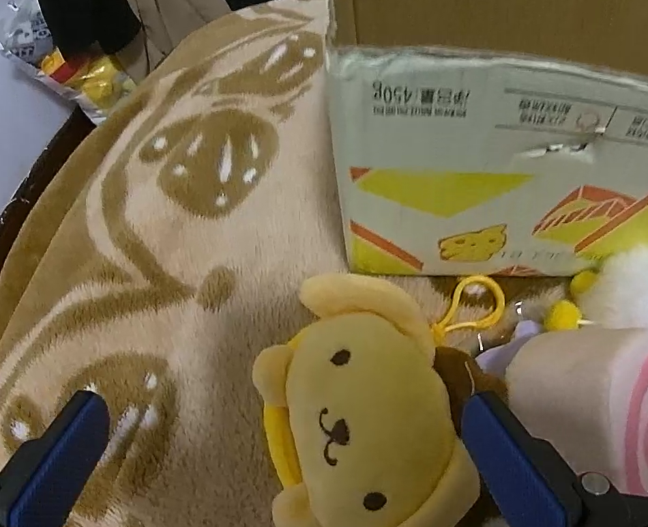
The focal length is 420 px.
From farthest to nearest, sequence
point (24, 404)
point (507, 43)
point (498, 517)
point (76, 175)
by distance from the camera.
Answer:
1. point (76, 175)
2. point (507, 43)
3. point (24, 404)
4. point (498, 517)

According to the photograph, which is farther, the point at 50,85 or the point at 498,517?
the point at 50,85

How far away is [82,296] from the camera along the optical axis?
8.64 inches

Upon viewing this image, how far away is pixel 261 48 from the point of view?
0.342m

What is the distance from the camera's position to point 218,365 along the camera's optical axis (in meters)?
0.186

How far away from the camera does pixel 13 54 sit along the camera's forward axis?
651mm

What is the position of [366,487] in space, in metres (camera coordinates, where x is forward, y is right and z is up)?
(0.112, 0.014, -0.066)

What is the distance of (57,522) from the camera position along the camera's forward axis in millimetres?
63

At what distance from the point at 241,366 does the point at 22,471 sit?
0.410 feet

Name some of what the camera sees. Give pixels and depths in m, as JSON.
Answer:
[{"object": "pink swirl roll plush", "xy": [606, 414], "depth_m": 0.091}, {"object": "white fluffy toy", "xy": [640, 285], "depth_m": 0.131}, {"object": "yellow dog plush", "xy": [359, 428], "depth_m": 0.119}, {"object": "open cardboard box", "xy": [531, 155], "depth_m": 0.117}]

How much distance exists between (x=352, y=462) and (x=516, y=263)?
0.371 feet

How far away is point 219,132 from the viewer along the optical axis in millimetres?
278

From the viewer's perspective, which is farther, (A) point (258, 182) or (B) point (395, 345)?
(A) point (258, 182)

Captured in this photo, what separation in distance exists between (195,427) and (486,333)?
0.135m

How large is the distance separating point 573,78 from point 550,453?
9.1cm

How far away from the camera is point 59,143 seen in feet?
3.122

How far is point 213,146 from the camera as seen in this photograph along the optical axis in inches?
10.69

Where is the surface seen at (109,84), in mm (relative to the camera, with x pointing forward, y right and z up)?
(839, -498, 429)
